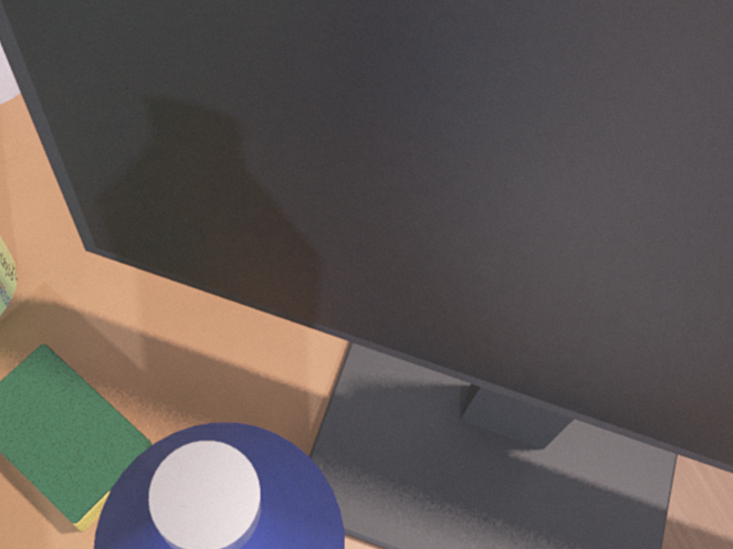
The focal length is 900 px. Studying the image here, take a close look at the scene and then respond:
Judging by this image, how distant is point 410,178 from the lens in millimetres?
337

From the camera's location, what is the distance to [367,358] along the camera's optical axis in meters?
0.59

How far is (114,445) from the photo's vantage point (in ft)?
1.73

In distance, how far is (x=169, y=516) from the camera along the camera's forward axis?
23.9 centimetres

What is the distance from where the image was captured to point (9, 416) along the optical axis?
527 mm

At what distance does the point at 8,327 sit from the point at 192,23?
356 millimetres

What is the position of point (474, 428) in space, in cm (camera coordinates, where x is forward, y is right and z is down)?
(57.2, 6.9, 9.7)

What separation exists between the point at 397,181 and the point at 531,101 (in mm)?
76

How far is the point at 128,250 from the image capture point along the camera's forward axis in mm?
482

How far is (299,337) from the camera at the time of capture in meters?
0.60

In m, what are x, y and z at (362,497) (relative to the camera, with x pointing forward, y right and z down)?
(0.546, -0.003, 0.136)

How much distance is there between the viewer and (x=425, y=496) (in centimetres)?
55.0

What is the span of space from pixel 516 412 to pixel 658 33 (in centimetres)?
32.4

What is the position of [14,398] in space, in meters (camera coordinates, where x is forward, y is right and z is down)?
(0.532, -0.212, 0.075)

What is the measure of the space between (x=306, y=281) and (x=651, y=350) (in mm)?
163

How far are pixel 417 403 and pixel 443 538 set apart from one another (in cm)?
8.5

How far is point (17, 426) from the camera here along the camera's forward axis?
1.722 feet
